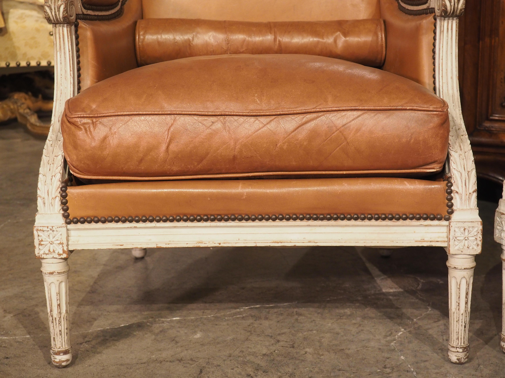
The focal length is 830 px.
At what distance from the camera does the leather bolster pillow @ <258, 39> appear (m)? 1.579 meters
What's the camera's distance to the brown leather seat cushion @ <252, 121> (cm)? 123.2 centimeters
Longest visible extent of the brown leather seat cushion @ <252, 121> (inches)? 22.5 inches
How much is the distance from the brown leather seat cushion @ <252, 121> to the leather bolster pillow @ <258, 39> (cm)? 39.3 centimeters
